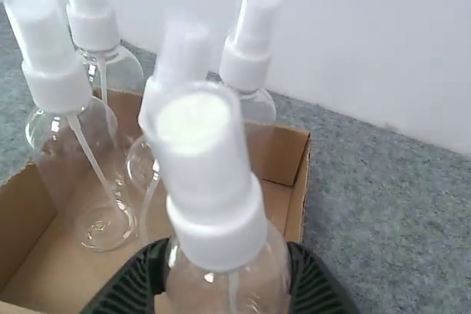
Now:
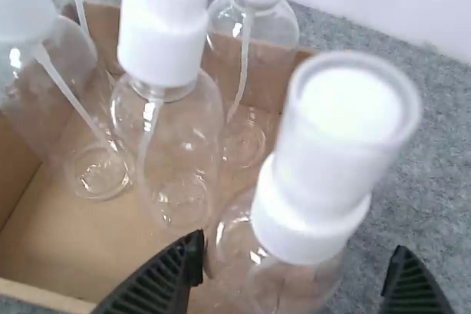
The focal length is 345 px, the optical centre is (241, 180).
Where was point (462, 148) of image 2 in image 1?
[425, 210]
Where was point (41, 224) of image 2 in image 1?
[48, 273]
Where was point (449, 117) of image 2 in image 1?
[412, 184]
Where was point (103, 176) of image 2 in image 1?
[107, 231]
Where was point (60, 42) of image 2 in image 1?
[90, 114]
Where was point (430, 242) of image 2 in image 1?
[405, 292]
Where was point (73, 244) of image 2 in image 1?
[76, 292]
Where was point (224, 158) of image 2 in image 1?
hidden
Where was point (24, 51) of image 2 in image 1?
[62, 120]
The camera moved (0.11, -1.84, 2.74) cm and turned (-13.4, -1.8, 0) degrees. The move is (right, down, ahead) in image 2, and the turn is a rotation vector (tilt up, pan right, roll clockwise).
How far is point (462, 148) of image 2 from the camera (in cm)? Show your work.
Match in image 1: (425, 210)
Lens distortion: small
With the camera's turn undone = (425, 210) rotated by (13.4, 1.8, 0) degrees = (441, 129)
Shift in x = 441 − 462 = -21 px
Pixels from centre = 441 − 241 = 200 px
Depth = (focal length × move right − pixels from centre × move ahead) ÷ shift = (345 × 0.11 − 200 × 2.74) ÷ (-21) = (37.95 − 548) ÷ (-21) = -510.05 ÷ (-21) = 24.3 cm
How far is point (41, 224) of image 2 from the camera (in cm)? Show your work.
Match in image 1: (48, 273)
Lens distortion: small
With the camera's turn undone = (48, 273) rotated by (13.4, 1.8, 0) degrees = (68, 189)
Shift in y = 189 − 224 = -35 px
Pixels from centre = 189 − 180 = 9 px
Depth = (focal length × move down − pixels from centre × move ahead) ÷ shift = (345 × (-1.84) − 9 × 2.74) ÷ (-35) = (-634.8 − 24.66) ÷ (-35) = -659.46 ÷ (-35) = 18.8 cm
